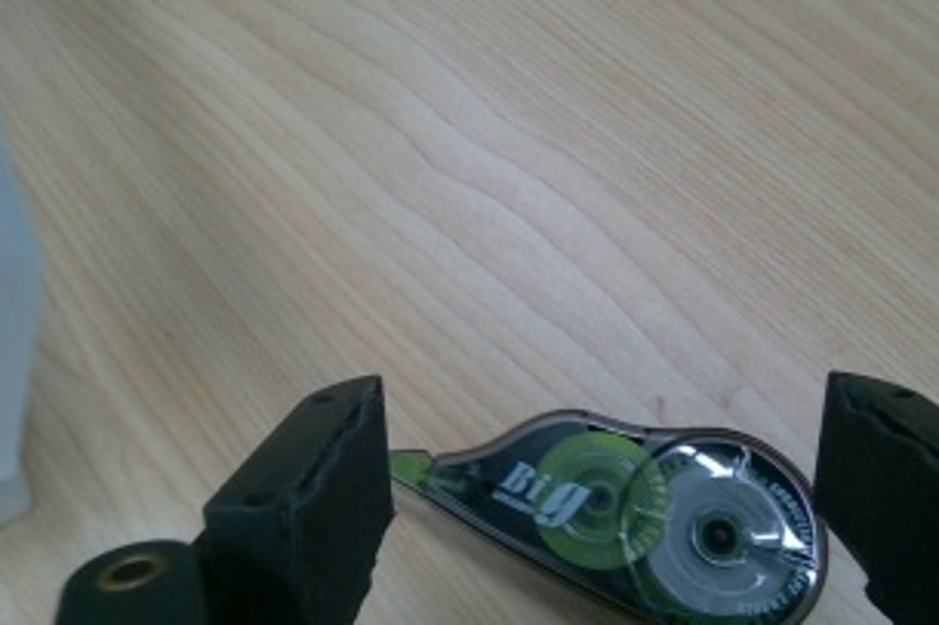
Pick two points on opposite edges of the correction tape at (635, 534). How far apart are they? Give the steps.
Actual size ≈ 3.9 cm
Opposite edges: (573, 583), (655, 428)
Apparent size = √((655 - 573)² + (583 - 428)²) = 175 px
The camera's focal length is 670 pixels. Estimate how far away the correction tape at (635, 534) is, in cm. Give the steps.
Depth = focal length × actual size / apparent size = 670 × 3.9 / 175 = 14.9 cm
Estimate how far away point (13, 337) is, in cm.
11.4
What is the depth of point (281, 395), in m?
0.166
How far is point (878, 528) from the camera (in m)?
0.086
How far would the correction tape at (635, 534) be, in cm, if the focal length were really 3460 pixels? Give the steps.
Depth = focal length × actual size / apparent size = 3460 × 3.9 / 175 = 77.1 cm
